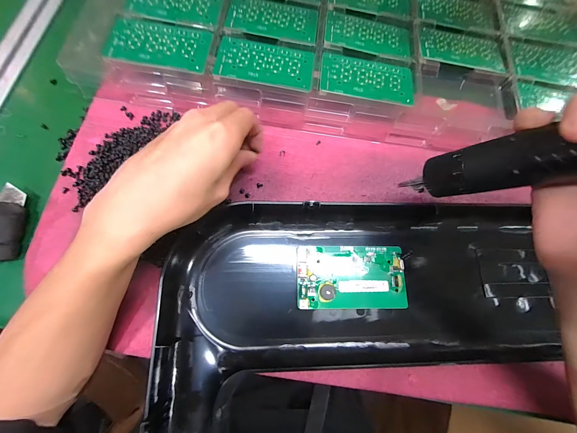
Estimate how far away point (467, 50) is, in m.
0.323
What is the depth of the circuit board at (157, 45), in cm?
28.7
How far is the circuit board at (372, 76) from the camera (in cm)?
30.0
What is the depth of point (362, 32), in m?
0.321
